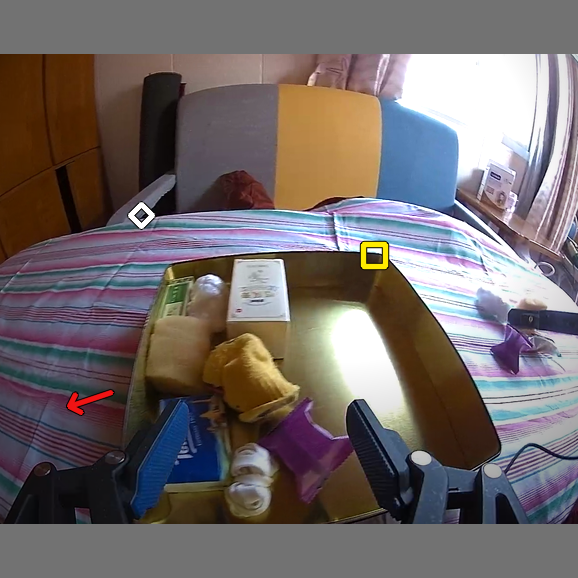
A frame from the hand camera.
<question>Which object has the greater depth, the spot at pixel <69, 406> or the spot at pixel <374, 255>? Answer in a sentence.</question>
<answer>The spot at pixel <374, 255> is deeper.</answer>
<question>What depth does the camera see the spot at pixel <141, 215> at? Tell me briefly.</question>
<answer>Estimated at 67.4 cm.</answer>
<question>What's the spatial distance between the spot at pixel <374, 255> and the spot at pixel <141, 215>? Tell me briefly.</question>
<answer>Around 64.6 cm.</answer>
